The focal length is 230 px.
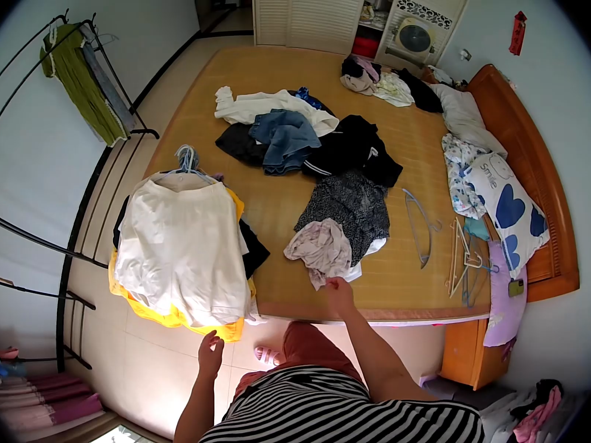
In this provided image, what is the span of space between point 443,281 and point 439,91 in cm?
147.1

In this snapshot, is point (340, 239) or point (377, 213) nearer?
point (340, 239)

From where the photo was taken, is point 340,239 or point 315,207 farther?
point 315,207

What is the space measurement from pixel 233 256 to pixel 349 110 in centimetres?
98.0

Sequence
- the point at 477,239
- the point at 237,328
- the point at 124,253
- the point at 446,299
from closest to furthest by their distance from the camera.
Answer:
1. the point at 124,253
2. the point at 237,328
3. the point at 446,299
4. the point at 477,239

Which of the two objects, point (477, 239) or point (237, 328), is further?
point (477, 239)

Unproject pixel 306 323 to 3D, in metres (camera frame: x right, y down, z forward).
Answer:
(0.044, 0.384, 0.799)

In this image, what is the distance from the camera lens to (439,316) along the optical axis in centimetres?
81.9

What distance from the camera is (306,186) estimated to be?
3.049ft

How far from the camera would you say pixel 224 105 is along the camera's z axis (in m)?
1.007

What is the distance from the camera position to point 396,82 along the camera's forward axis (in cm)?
126.8

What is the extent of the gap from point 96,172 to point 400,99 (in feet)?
7.975

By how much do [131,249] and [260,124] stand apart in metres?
0.761

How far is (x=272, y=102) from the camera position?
1.006m

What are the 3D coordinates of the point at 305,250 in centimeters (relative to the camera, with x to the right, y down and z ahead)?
(3.4, 10.3, 81.3)

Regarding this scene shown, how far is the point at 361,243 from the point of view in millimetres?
859

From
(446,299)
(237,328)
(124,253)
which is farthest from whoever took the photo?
(446,299)

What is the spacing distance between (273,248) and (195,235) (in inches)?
11.71

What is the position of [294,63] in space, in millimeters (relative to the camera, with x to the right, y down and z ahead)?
(1, -1009, 1198)

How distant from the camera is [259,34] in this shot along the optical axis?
1875 mm

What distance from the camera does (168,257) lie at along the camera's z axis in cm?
63.1

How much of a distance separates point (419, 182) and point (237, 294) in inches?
38.60

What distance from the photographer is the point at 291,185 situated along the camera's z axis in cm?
93.0
